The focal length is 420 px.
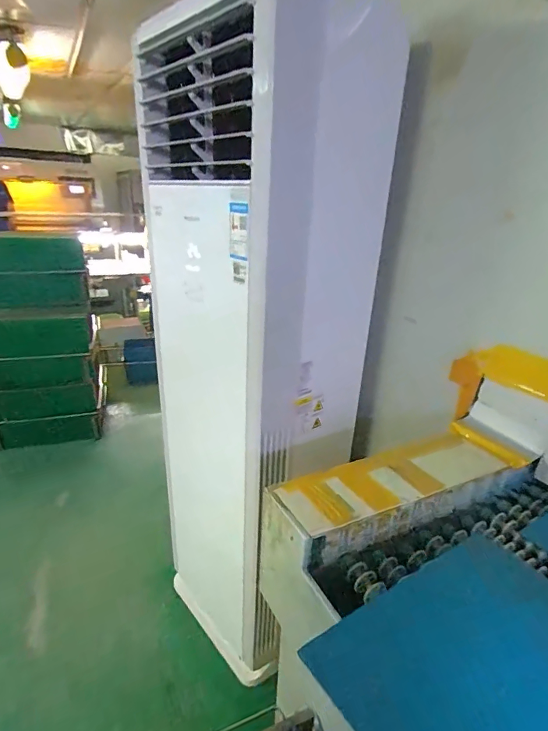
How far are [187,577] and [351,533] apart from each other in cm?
126.4

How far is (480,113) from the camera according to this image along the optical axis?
37.70 inches

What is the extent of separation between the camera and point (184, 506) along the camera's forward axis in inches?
68.18

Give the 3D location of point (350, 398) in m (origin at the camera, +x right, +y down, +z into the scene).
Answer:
(0.225, 0.102, 1.236)

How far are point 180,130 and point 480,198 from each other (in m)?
0.71

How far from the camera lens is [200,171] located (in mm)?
1023

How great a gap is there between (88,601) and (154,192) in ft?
5.24

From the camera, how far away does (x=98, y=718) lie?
1.31 m

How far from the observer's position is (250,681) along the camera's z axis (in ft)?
4.59

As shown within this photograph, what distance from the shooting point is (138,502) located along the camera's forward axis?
2.16 m

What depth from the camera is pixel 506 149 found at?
939 millimetres

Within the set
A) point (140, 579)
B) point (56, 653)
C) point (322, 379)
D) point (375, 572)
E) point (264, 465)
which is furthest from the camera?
point (140, 579)

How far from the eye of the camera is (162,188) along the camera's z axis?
1174 millimetres

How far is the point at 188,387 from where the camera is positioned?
1.65m

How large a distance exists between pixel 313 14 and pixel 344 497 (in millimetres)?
868

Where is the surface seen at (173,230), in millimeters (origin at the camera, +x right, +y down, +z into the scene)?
(-264, -349, 1153)

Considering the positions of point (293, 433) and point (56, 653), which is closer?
point (293, 433)

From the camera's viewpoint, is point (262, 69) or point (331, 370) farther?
point (331, 370)

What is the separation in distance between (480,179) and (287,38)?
0.50 metres

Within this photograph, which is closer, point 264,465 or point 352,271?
point 264,465

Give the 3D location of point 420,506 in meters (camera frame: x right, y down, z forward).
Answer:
(0.277, 0.268, 0.773)

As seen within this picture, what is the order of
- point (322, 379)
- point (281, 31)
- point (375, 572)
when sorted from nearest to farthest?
point (375, 572) → point (281, 31) → point (322, 379)

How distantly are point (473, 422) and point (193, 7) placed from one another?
3.463 feet
